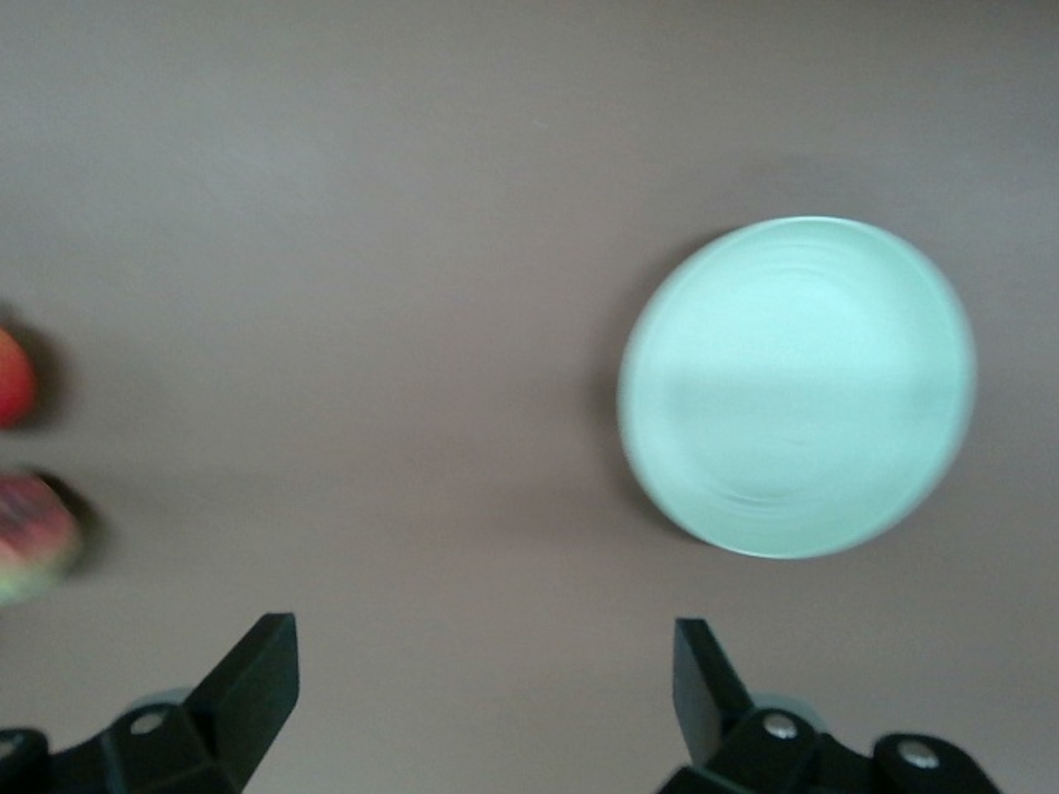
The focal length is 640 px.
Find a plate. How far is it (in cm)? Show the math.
Pixel: (796, 384)
Opposite edges: (795, 217), (795, 556)
Span in the image = 556 − 217 = 339 px
Actual span ≈ 22.6 cm
Distance = focal length × actual span / span in the image = 640 × 22.6 / 339 = 42.7 cm
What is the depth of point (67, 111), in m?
0.394
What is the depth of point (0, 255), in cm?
41.0
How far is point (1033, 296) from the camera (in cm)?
42.7
